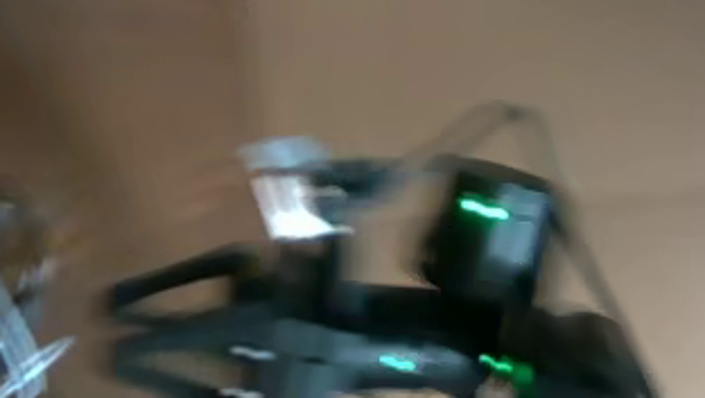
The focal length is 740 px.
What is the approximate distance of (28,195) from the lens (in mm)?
546

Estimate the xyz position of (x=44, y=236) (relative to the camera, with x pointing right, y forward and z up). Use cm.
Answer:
(-22.5, 55.7, -2.8)

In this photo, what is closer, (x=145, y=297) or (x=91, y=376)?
(x=145, y=297)

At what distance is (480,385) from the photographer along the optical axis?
0.385 metres

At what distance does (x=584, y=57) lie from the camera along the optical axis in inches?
35.47

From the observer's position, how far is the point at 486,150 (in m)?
0.952

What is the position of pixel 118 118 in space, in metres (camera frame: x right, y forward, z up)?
(-0.206, 0.673, 0.071)

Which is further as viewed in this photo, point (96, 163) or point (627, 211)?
point (627, 211)

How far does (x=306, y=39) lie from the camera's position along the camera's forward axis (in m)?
0.988

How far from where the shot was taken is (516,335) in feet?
1.252

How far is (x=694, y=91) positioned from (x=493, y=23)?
0.262 meters

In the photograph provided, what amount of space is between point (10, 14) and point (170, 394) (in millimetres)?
355

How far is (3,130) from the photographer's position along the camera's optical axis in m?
0.529

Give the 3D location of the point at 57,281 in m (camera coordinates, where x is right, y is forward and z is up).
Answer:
(-0.220, 0.568, -0.062)

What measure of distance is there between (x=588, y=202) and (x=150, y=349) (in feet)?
2.388

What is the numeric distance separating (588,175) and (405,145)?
0.241 meters

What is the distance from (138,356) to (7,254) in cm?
24.9

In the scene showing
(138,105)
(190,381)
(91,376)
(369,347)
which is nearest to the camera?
(190,381)

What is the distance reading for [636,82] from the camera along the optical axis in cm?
89.0

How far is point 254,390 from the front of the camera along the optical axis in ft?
1.085

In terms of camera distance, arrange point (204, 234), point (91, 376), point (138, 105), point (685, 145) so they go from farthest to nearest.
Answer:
point (685, 145)
point (204, 234)
point (138, 105)
point (91, 376)

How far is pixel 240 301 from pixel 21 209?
9.44 inches

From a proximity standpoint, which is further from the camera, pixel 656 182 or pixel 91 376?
pixel 656 182
